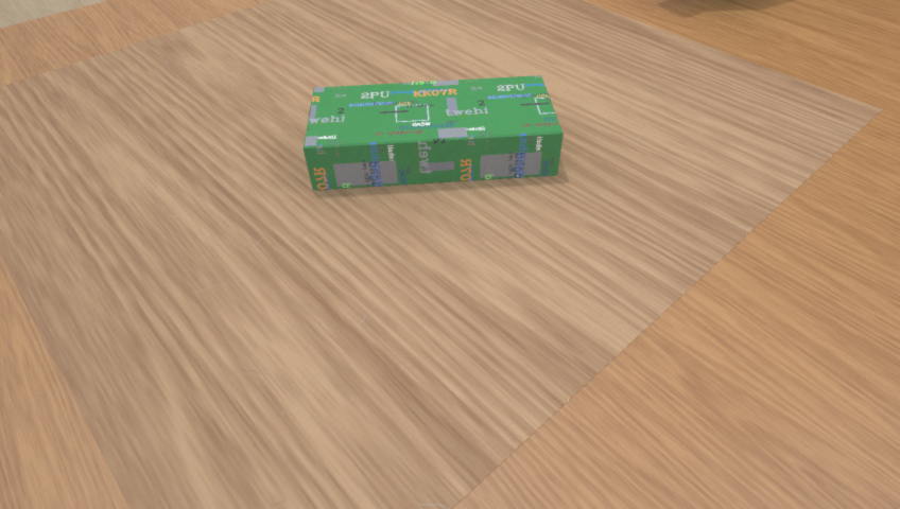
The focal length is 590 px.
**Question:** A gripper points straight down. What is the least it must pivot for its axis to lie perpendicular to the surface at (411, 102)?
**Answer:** 0°.

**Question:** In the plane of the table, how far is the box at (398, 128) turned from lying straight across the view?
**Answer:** 4°.

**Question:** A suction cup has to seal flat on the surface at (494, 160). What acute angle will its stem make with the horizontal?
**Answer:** 0°.

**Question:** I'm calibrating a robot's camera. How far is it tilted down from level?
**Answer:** 45°.

